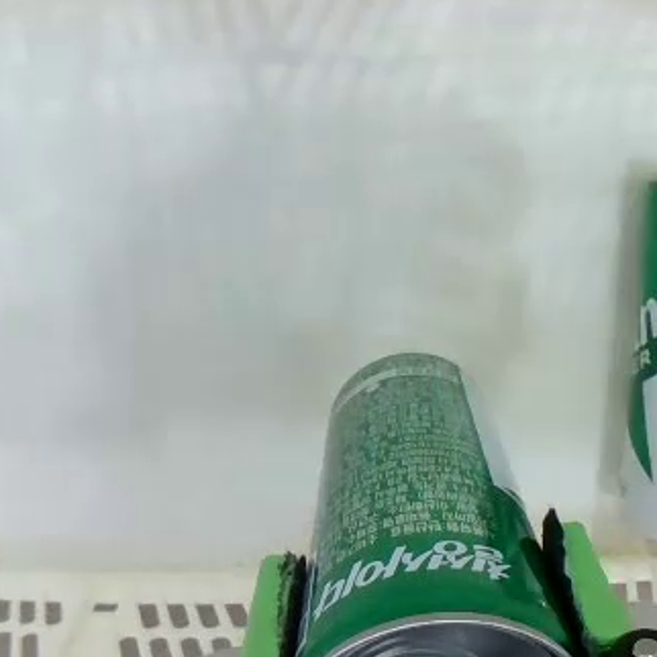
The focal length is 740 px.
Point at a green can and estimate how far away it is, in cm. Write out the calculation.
Pixel: (417, 494)
Opposite edges: (309, 578), (555, 599)
Size in pixels = sqrt((555 - 309)**2 + (599 - 578)**2) = 247 px
Actual size ~ 4.5 cm
Distance = focal length * actual size / size in pixels = 740 * 4.5 / 247 = 13.5 cm
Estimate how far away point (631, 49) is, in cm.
24.2
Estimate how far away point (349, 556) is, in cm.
13.0
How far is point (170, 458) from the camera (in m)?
0.274
